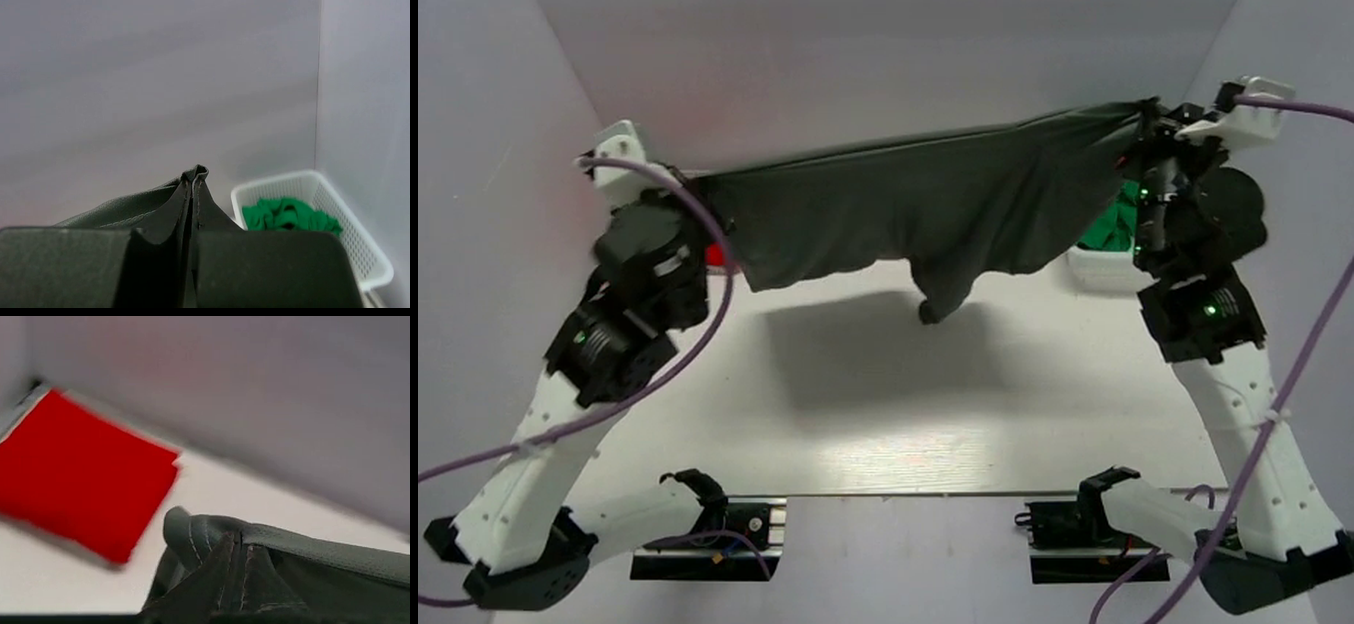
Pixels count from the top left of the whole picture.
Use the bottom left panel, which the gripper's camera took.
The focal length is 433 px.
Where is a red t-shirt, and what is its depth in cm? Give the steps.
Pixel: (70, 475)
Endpoints: (2, 442), (152, 518)
Size in the image = sqrt((152 - 2)^2 + (518 - 442)^2) = 168 px
True size ≈ 23.6 cm
Depth = focal length * true size / size in the image = 433 * 23.6 / 168 = 60.8 cm
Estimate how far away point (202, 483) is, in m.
0.751
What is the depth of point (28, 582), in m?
0.555
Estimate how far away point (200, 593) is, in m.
0.091
